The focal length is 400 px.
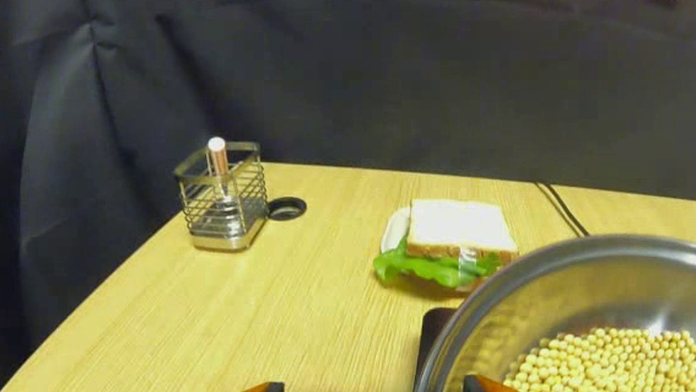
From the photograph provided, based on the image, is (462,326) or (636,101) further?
(636,101)

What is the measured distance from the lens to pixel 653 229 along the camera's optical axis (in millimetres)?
456

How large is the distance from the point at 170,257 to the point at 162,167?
0.377 m

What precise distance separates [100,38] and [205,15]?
0.853 ft

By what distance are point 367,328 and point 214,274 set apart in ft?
0.601

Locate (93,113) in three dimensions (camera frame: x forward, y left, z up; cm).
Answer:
(65.7, 51.1, 19.3)

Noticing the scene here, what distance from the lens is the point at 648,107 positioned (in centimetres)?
46.2

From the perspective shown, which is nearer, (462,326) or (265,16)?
(462,326)

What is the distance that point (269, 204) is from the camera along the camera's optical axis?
52.0 cm

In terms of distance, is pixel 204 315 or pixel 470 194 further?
pixel 470 194

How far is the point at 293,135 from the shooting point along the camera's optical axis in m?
0.647

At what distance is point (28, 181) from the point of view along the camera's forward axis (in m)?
0.546

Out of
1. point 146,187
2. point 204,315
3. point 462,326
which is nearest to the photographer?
point 462,326

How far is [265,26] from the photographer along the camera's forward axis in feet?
1.837

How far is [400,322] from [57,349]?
348 millimetres

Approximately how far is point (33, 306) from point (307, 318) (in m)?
0.637

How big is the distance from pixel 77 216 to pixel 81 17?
462 millimetres

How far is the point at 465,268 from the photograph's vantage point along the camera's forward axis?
0.336 meters

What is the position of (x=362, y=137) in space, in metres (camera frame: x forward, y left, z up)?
(0.621, -0.023, 0.107)

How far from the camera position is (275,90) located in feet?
2.011

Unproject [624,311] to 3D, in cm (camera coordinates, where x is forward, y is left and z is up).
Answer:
(20.3, -18.3, -8.5)

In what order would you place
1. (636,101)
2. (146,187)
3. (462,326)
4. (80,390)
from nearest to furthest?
(462,326) < (80,390) < (636,101) < (146,187)

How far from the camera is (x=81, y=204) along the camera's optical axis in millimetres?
662
